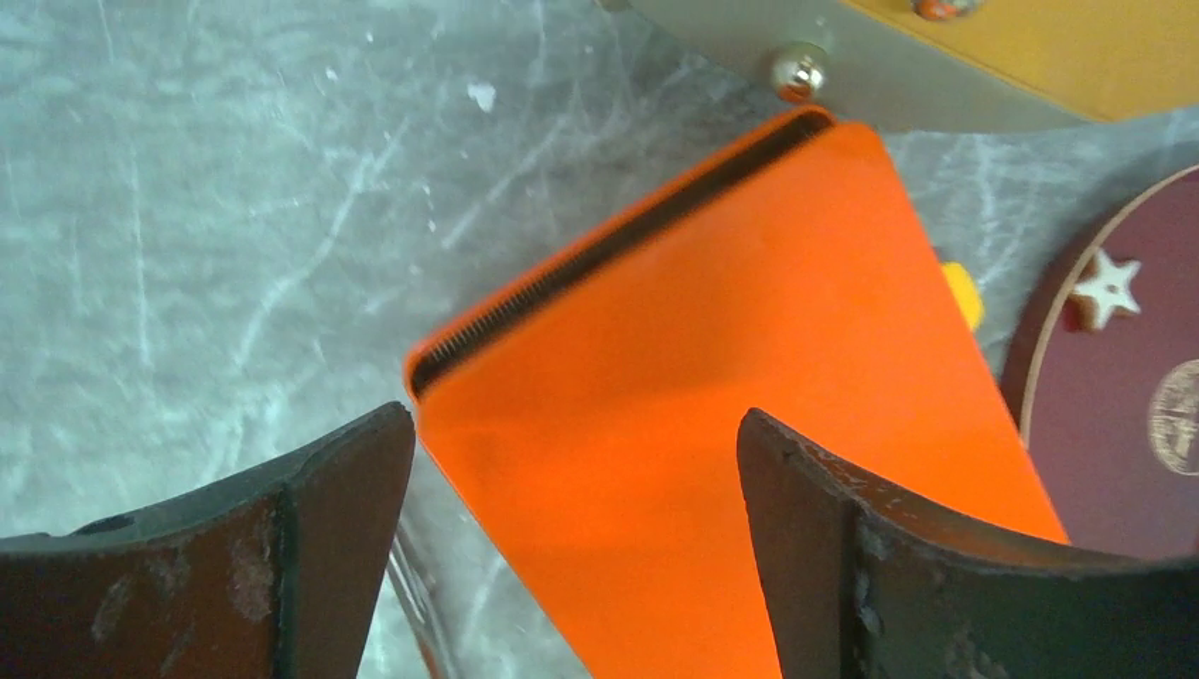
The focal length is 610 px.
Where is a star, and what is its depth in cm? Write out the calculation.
Position in the image: (1100, 293)
Endpoints: (1104, 252), (1104, 327)
Size in pixels = 327 − 252 = 75 px
True size ≈ 4.1 cm
Distance = focal length × true size / size in pixels = 610 × 4.1 / 75 = 33.3 cm
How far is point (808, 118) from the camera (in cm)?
24.1
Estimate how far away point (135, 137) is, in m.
0.24
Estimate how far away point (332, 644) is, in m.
0.11
